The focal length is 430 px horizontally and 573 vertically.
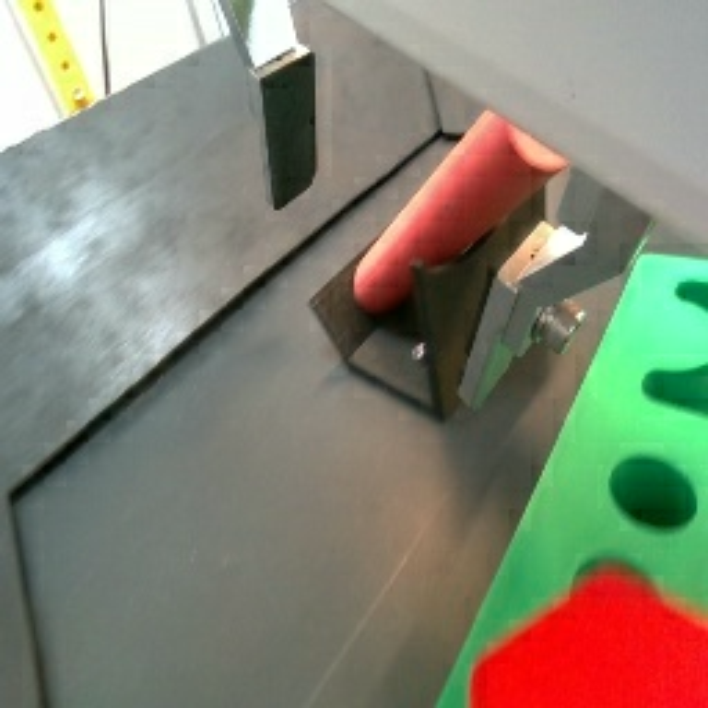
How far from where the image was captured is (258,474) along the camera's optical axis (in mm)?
257

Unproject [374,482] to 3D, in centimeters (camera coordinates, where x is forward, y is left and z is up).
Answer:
(22.8, -1.5, -5.0)

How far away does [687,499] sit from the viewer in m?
0.13

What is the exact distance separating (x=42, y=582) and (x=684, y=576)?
12.00 inches

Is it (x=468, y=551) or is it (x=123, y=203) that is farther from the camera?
(x=123, y=203)

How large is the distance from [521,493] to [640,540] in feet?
0.26

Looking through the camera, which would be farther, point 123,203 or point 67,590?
point 123,203

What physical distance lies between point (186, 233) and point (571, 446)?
350 mm

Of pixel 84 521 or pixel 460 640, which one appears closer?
pixel 460 640

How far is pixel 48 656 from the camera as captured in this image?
21.7 cm

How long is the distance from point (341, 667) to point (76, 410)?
26.5 centimetres

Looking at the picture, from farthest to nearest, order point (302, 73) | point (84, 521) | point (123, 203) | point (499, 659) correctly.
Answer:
point (123, 203) > point (84, 521) > point (302, 73) > point (499, 659)

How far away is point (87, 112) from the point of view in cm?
40.0

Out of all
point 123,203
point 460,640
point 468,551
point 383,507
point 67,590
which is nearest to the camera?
point 460,640

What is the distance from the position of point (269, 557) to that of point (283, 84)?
6.41 inches

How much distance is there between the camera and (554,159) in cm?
17.2

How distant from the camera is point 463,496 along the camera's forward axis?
0.21 m

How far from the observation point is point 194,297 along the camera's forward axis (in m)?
0.38

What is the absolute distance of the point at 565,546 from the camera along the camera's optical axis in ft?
0.41

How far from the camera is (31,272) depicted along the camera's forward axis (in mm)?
346

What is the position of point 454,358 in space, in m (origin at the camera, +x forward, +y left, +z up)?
(0.233, -0.059, 0.000)

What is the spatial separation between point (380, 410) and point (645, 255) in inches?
5.76

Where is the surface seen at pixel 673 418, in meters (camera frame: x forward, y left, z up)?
(0.142, -0.109, -0.015)
